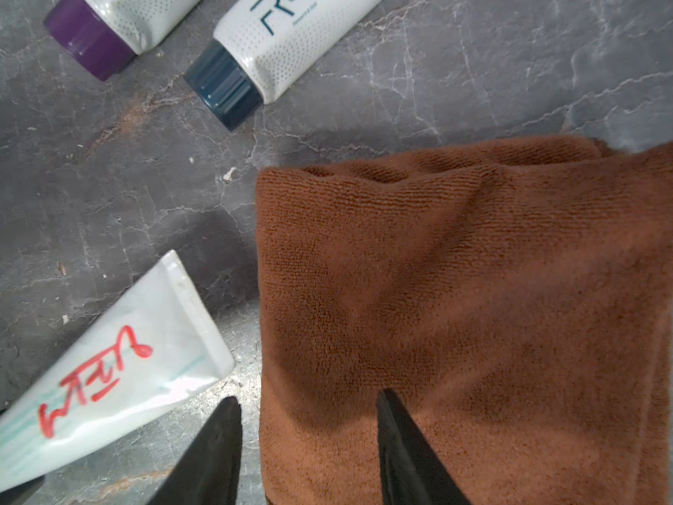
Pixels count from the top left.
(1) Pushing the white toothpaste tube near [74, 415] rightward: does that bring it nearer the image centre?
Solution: yes
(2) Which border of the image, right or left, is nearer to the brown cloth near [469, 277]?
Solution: right
